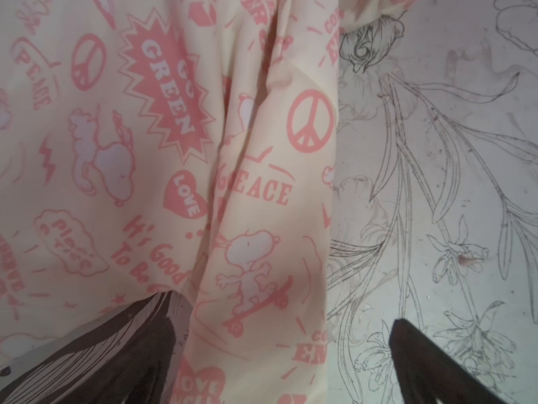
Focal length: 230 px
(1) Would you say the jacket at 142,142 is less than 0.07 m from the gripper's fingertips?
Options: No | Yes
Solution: No
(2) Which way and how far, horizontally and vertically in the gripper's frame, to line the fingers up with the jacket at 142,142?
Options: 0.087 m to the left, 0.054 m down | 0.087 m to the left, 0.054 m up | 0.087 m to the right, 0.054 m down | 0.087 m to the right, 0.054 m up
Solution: 0.087 m to the left, 0.054 m up
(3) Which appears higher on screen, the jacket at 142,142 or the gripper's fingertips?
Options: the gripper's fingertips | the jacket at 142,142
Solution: the jacket at 142,142
